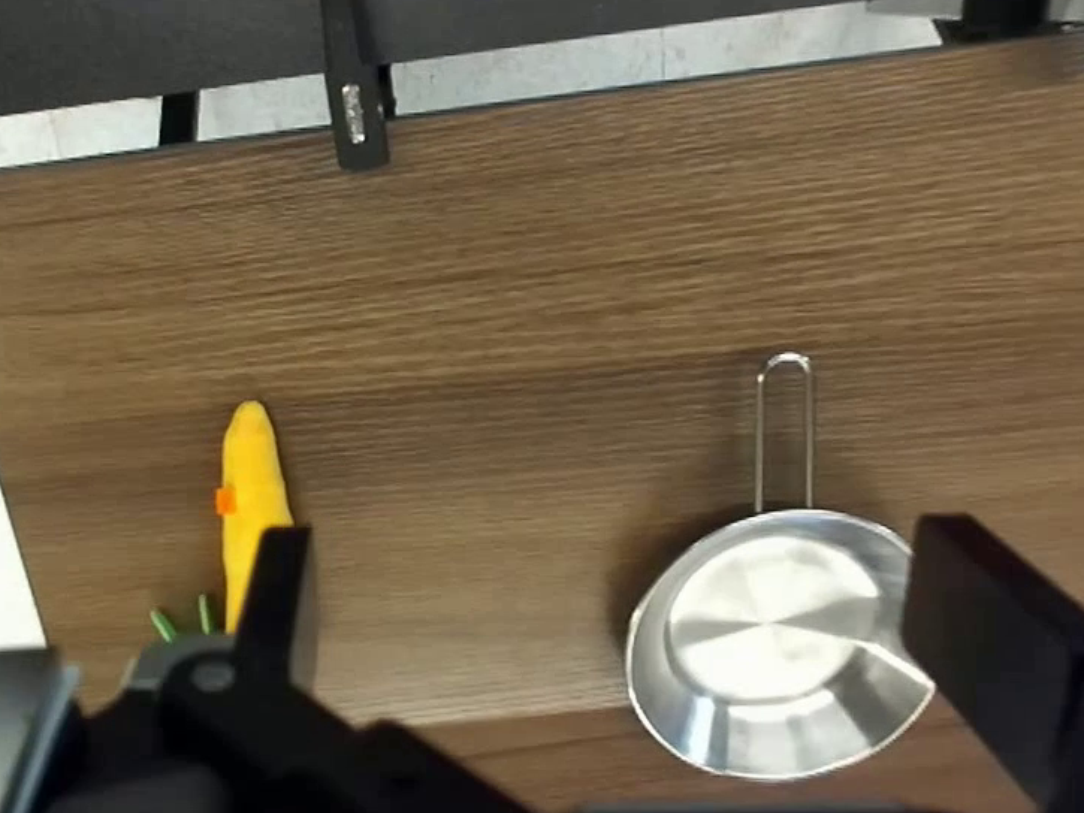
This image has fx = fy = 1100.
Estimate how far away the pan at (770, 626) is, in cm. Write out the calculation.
Physical size ≈ 12.2 cm
Edges: (624, 662), (883, 524)
Size in the image = √((883 - 624)² + (662 - 524)²) = 293 px
Distance from the camera = focal length × physical size / size in the image = 1100 × 12.2 / 293 = 45.8 cm
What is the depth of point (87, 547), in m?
0.485
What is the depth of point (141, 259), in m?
0.429
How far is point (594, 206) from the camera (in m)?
0.415
